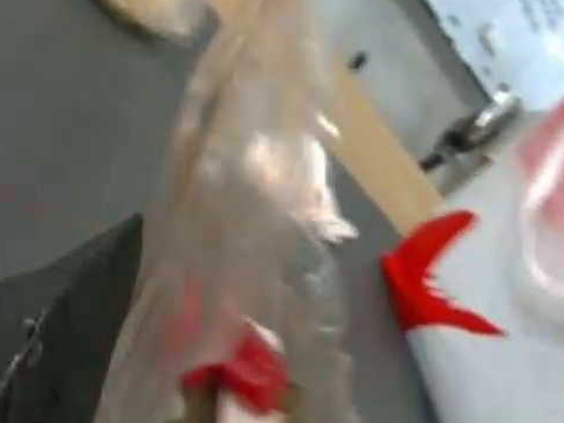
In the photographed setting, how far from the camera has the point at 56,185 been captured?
0.221 metres

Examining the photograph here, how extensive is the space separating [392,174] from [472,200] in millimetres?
255

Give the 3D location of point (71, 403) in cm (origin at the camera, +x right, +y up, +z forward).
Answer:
(-3.5, -2.5, 9.7)

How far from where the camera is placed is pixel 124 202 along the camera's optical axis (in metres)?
0.248

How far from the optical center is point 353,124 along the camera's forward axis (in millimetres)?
656

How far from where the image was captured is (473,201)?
0.422 meters

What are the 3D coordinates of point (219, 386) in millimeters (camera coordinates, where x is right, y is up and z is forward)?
(-24, -51, 218)

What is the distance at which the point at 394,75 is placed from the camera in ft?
10.599

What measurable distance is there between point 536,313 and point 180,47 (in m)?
0.252

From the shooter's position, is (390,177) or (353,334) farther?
(390,177)

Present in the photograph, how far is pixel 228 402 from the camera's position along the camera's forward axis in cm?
21.6

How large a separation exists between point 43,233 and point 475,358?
276 millimetres

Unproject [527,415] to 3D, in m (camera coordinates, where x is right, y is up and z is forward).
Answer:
(0.142, -0.089, 0.316)

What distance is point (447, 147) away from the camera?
232.9 cm

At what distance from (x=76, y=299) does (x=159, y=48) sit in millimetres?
260

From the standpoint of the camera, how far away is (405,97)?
329.7 cm

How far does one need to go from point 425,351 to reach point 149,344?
26.0 centimetres

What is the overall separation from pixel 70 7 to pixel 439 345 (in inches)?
11.23

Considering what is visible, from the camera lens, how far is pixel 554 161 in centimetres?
32.7
